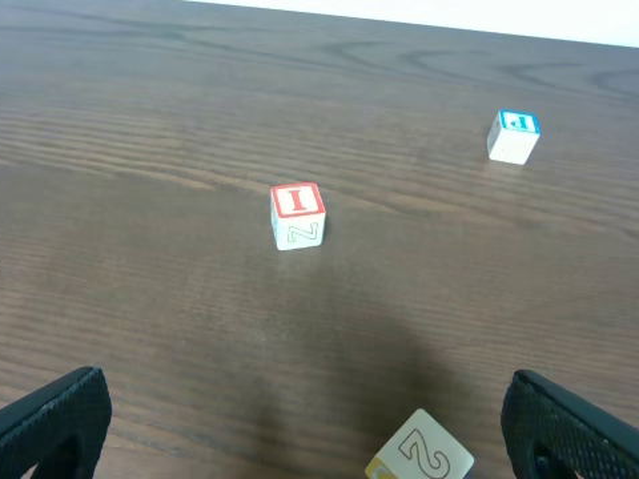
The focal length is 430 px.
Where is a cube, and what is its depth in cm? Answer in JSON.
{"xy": [297, 210], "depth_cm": 26.6}
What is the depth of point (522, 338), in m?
0.249
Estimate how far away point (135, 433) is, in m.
0.204
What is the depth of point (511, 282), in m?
0.276
